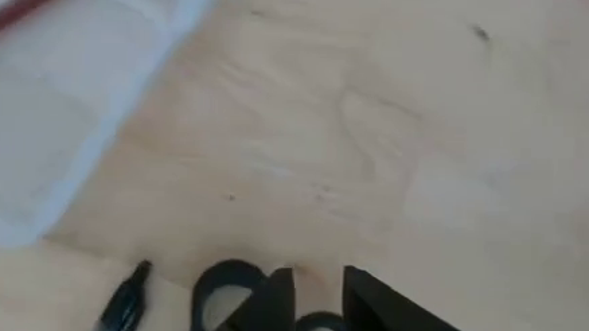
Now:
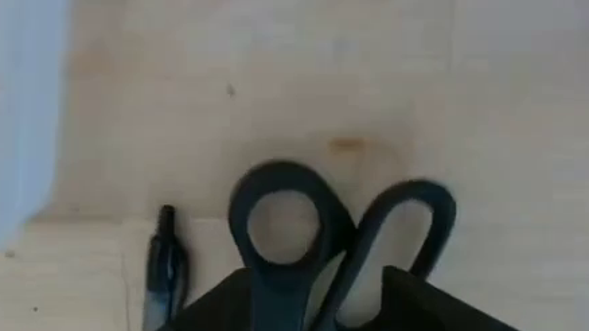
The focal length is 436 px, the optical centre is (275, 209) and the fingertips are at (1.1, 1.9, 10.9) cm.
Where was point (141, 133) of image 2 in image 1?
[150, 200]
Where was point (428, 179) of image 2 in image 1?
[341, 316]
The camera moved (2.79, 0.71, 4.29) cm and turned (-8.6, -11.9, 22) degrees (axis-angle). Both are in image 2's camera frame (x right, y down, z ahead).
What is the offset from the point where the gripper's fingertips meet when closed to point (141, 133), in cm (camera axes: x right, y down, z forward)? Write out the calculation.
In image 1: (150, 200)
Lens distortion: small
Corrected for the turn = (150, 200) rotated by (8.6, 11.9, -22) degrees = (235, 166)
Disparity in x = 235 - 141 = 94 px
Pixels from centre = 235 - 275 = -40 px
Depth = (focal length × move right - pixels from centre × move ahead) / disparity = (436 × 2.79 - (-40) × 4.29) / 94 = (1216.44 - (-171.6)) / 94 = 1388.04 / 94 = 14.8 cm
Right of the camera = (x - centre x) × depth / focal length = (141 - 275) × 14.8 / 436 = -4.5 cm
Down from the camera = (y - centre y) × depth / focal length = (133 - 209) × 14.8 / 436 = -2.6 cm
From the fingertips = (right, down, depth) - fingertips = (-4.5, -2.6, 14.8) - (1.1, 1.9, 10.9) = (-5.6, -4.5, 3.9) cm
Is that point where the fingertips would close? no
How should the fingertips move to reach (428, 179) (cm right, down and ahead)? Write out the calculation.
In image 1: (341, 316)
Lens distortion: small
Corrected for the turn = (341, 316) rotated by (8.6, 11.9, -22) degrees = (459, 203)
Disparity in x = 459 - 428 = 31 px
Pixels from centre = 459 - 275 = 184 px
Depth = (focal length × move right - pixels from centre × move ahead) / disparity = (436 × 2.79 - 184 × 4.29) / 31 = (1216.44 - 789.36) / 31 = 427.08 / 31 = 13.8 cm
Right of the camera = (x - centre x) × depth / focal length = (428 - 275) × 13.8 / 436 = 4.8 cm
Down from the camera = (y - centre y) × depth / focal length = (179 - 209) × 13.8 / 436 = -0.9 cm
From the fingertips = (right, down, depth) - fingertips = (4.8, -0.9, 13.8) - (1.1, 1.9, 10.9) = (3.7, -2.8, 2.9) cm
Is that point where the fingertips would close? no
